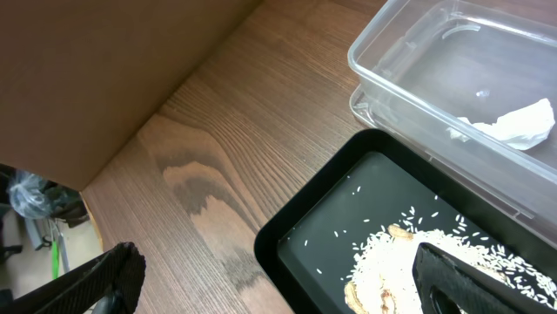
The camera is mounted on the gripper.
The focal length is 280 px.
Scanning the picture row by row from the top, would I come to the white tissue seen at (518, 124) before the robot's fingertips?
Yes.
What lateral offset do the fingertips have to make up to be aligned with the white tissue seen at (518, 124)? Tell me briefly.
Looks like 8.4 inches to the right.
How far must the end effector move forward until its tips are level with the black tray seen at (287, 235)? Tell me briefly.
7.2 inches in the pointing direction.
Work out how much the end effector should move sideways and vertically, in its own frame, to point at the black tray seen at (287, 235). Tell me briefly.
Go 0.4 inches to the right and 6.0 inches down.
